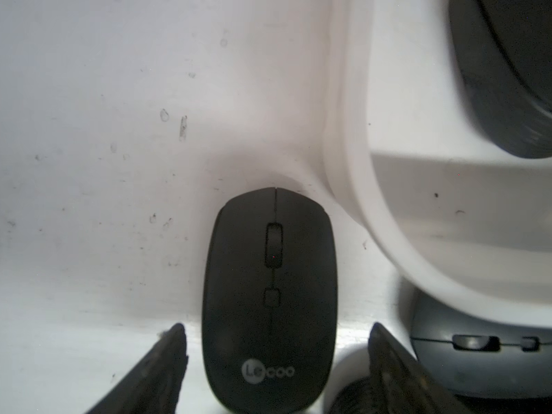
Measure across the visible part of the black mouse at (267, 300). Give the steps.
Real size ≈ 5.6 cm
Endpoints: (203, 297), (336, 304)
Apparent size = √((336 - 203)² + (304 - 297)²) = 133 px
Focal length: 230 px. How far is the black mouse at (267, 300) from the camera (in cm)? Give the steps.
Distance from the camera = focal length · real size / apparent size = 230 · 5.6 / 133 = 9.7 cm
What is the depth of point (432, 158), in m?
0.12
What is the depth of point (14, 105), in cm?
11.3
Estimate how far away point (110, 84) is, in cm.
11.5
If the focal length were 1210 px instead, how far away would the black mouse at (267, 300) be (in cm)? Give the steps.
Distance from the camera = focal length · real size / apparent size = 1210 · 5.6 / 133 = 50.9 cm
